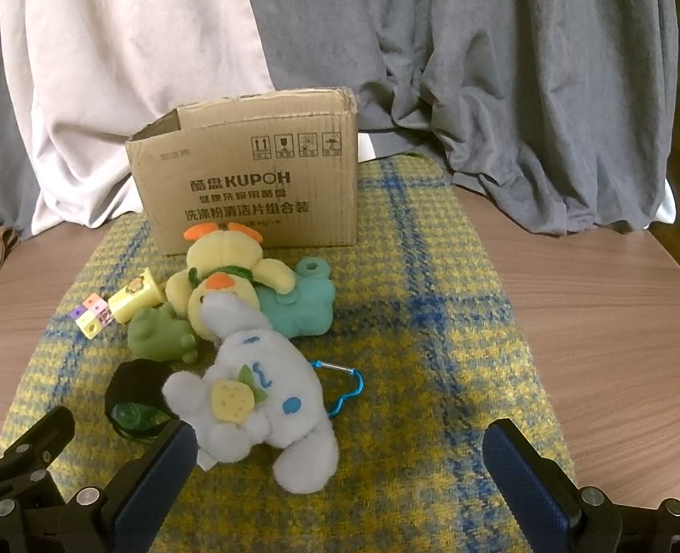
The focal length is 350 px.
Operator: What is the depth value of the spot at pixel <478, 268> (centimetres)? Reply in plain English.
Robot: Close to 35.0 centimetres.
Operator: How far back from the lens is the spot at pixel <204, 306> (centimetres)? Reply in plain English.
Robot: Roughly 23.1 centimetres from the viewpoint.
Operator: What's the depth of the spot at pixel <66, 208> in this frame (centimetres)? Reply in plain English.
Robot: 45.7 centimetres, roughly.
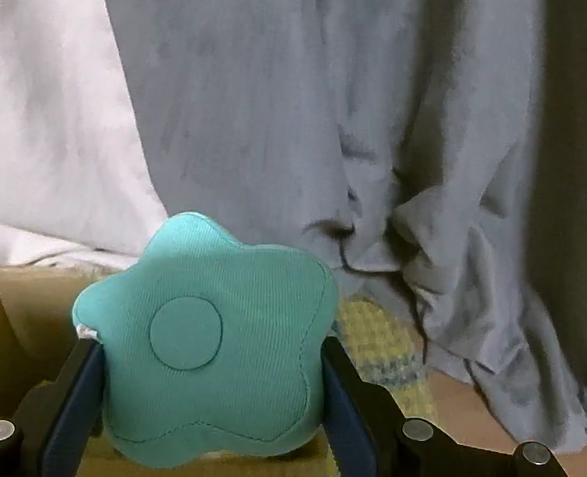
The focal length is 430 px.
Operator: What is the depth value of the spot at pixel <386, 19> (centimetres)? Reply in plain English.
Robot: Close to 34.8 centimetres.
Operator: How far back from the lens is the spot at pixel <1, 449> (centimetres)? Reply in plain English.
Robot: Roughly 5.8 centimetres from the viewpoint.
Operator: What's the depth of the spot at pixel <405, 450> in this frame (centimetres)? Reply in plain English.
Robot: 7.4 centimetres, roughly.
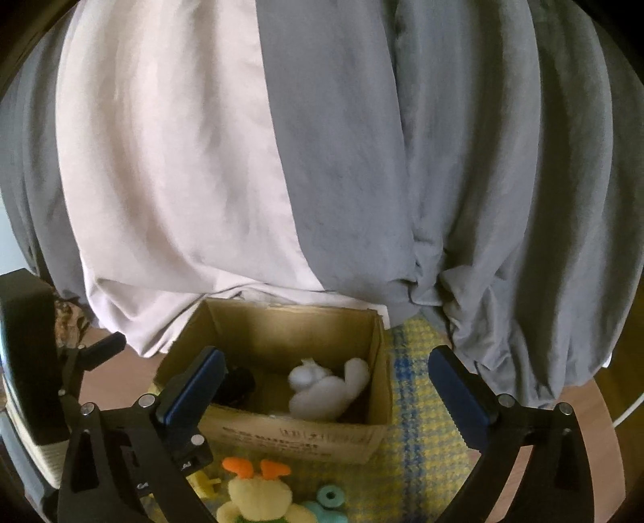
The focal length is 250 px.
Operator: What is the depth value of the spot at pixel <327, 340> (centimetres)? Reply in plain English.
Robot: Close to 31.3 centimetres.
Operator: How far back from the lens is the spot at pixel <443, 391> (centimetres)? Reply in plain English.
Robot: Roughly 8.8 centimetres from the viewpoint.
Operator: What's the depth of the spot at pixel <351, 472> in this frame (centimetres)? Reply in plain English.
Robot: 24.5 centimetres, roughly.
